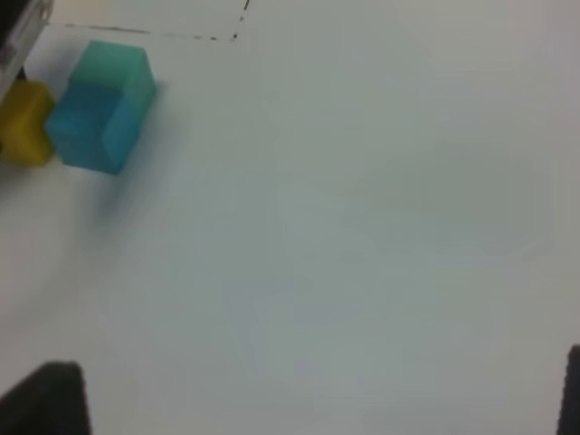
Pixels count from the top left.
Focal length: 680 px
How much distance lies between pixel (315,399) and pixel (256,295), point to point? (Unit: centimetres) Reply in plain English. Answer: The direct distance between pixel (315,399) and pixel (256,295) works out to 6.7cm.
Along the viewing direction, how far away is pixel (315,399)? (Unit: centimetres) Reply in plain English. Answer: Pixel (315,399) sits 34.1cm from the camera.
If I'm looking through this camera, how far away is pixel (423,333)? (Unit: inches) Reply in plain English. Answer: Pixel (423,333) is at a depth of 14.2in.
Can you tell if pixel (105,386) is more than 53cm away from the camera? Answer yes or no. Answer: no
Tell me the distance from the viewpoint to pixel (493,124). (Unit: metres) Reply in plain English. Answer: Pixel (493,124) is at a depth of 0.443m.
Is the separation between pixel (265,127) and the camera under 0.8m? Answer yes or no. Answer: yes
